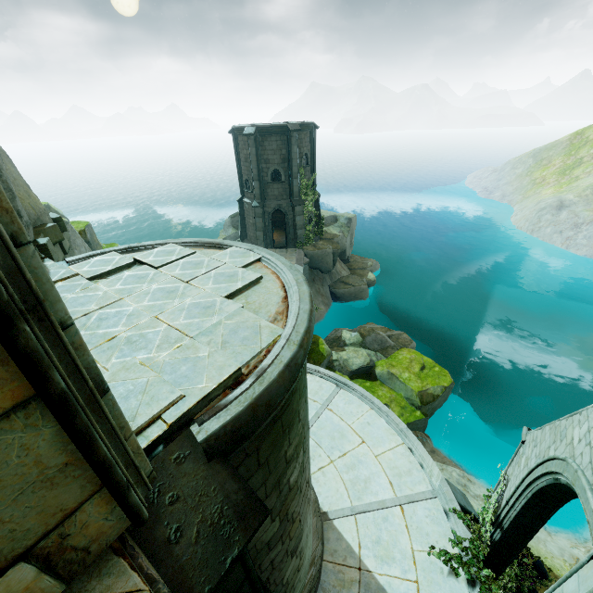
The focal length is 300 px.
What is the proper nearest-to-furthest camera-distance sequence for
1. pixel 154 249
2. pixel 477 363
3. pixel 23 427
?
pixel 23 427
pixel 154 249
pixel 477 363

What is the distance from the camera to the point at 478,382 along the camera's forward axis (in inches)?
1083

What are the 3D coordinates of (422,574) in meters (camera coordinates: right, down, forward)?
(3.30, 7.26, 7.73)

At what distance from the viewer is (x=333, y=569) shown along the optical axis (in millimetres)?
7902

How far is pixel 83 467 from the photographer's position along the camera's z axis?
157 centimetres

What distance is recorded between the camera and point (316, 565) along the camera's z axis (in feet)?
26.0

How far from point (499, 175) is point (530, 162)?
18.3ft

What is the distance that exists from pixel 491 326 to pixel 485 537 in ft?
103

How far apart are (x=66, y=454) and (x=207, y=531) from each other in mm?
1459

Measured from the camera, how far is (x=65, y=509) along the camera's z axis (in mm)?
1553

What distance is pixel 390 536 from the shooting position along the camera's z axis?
27.7 ft

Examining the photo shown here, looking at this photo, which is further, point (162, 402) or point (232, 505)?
point (162, 402)

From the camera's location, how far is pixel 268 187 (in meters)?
24.9

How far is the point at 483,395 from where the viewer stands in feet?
86.5

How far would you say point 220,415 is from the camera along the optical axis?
278cm

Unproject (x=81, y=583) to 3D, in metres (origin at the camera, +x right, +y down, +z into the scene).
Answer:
(-1.25, 1.67, 1.72)

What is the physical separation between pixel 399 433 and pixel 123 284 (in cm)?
1051

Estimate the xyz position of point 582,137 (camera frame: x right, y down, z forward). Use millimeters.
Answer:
(49499, -27517, 51344)

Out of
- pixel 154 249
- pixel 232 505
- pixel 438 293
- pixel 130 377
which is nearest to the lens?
pixel 232 505

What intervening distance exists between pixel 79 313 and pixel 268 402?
3.28 m

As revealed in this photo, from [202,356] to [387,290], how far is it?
37.6m

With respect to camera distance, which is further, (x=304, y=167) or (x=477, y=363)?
(x=477, y=363)
